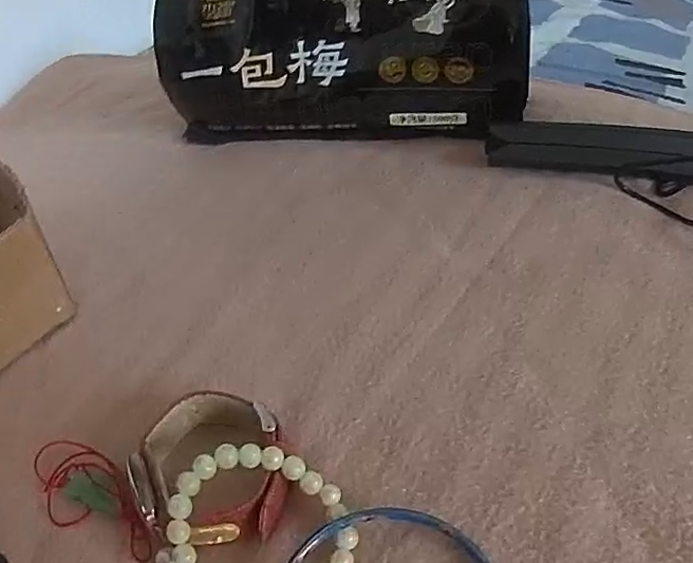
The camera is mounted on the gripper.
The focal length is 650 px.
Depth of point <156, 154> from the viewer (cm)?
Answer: About 44.6 centimeters.
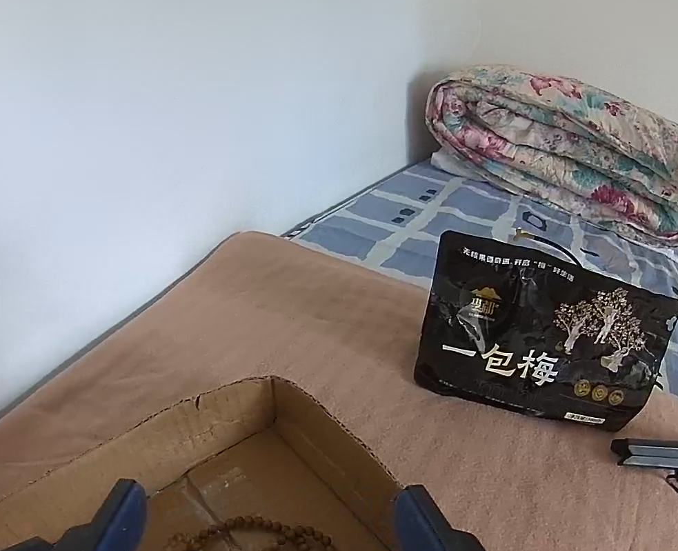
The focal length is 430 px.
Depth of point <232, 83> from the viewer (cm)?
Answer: About 49.3 centimeters.
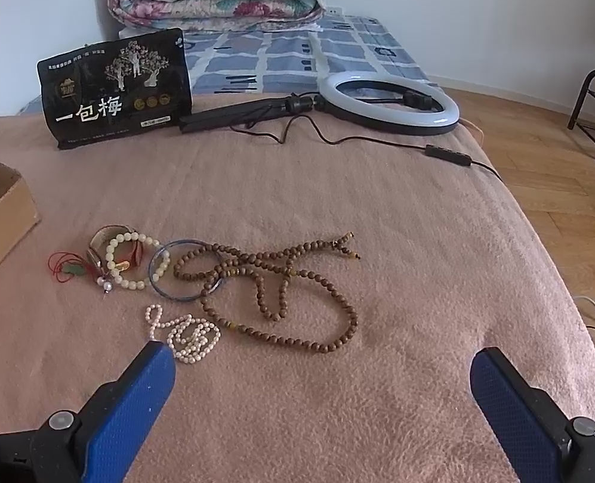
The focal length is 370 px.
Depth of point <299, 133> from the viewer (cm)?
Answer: About 51.8 centimeters.
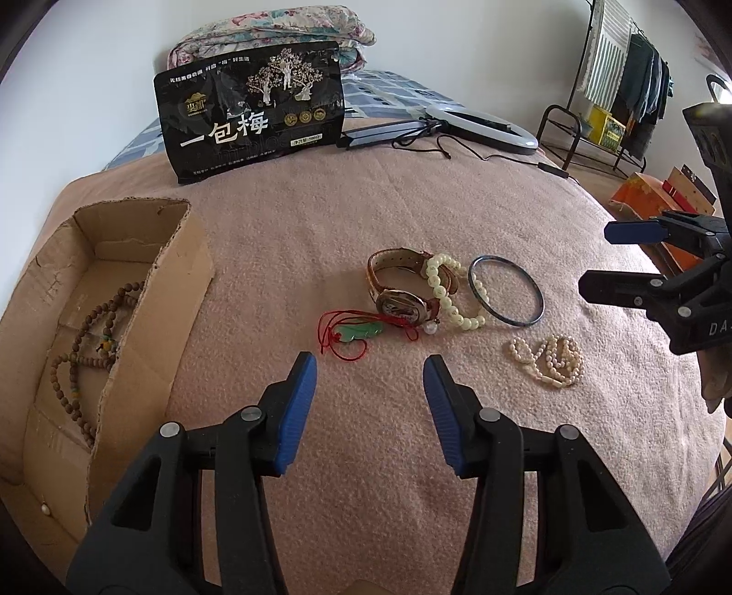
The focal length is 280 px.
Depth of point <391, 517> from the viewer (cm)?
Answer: About 10.4 centimeters.
